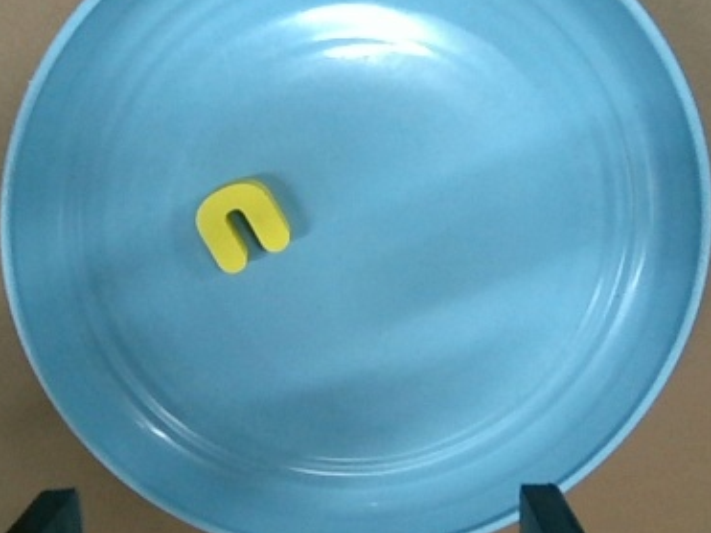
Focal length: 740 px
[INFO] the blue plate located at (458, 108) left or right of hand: right
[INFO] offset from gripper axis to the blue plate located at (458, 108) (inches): right 1.7 / up 3.4
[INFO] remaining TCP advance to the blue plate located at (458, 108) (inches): 2.5
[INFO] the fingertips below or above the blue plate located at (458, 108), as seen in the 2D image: below
